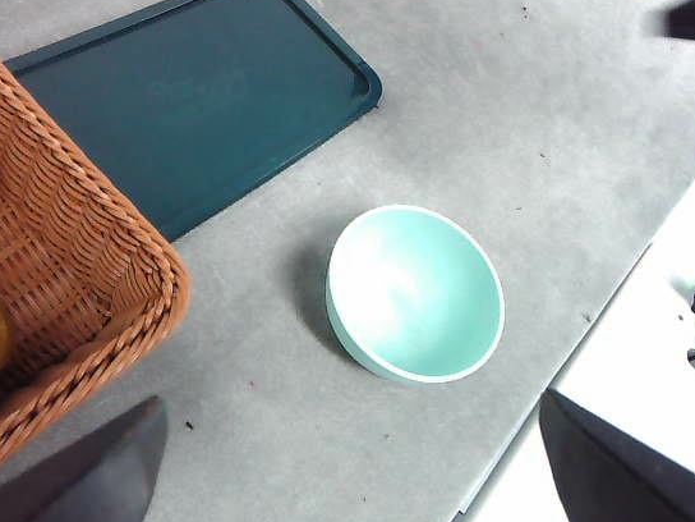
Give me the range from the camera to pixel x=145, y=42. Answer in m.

The camera is 0.440 metres from pixel x=145, y=42.

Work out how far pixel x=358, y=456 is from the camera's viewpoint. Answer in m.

The camera is 0.360 metres from pixel x=358, y=456.

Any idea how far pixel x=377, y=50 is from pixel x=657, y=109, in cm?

The distance is about 33.4 centimetres.

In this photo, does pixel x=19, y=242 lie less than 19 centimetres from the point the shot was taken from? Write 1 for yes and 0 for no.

0

